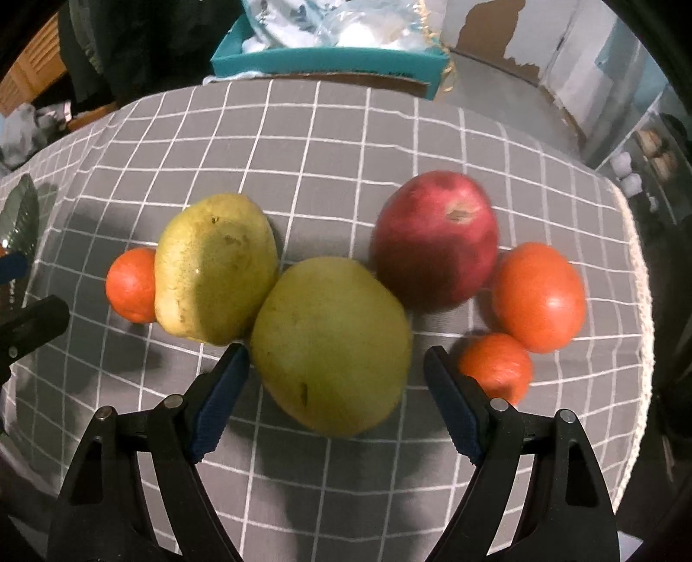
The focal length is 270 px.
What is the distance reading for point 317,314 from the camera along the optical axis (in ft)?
0.30

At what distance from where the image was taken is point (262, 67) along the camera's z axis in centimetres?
28.1

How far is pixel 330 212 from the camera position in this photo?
17.0 cm

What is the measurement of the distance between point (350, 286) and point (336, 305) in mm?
11

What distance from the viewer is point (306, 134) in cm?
18.0

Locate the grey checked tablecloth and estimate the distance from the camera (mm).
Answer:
(346,143), 179 mm

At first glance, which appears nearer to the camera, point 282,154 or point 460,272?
point 460,272

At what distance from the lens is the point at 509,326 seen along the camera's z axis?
0.12 m

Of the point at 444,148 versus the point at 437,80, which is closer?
the point at 444,148

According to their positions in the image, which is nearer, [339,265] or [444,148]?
[339,265]

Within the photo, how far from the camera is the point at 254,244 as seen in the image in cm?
11.1

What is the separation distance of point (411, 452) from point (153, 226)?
227 millimetres

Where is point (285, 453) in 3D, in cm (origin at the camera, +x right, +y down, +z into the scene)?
(-2.7, 9.6, 12.3)

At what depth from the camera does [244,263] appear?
0.346 feet

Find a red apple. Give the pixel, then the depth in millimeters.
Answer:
(437,238), 109 millimeters

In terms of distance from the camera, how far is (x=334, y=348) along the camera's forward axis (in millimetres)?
87

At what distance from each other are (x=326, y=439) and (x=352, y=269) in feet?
0.31

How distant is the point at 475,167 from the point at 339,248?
0.13 metres

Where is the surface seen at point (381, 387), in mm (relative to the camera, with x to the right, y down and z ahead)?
(17, 38, 89)
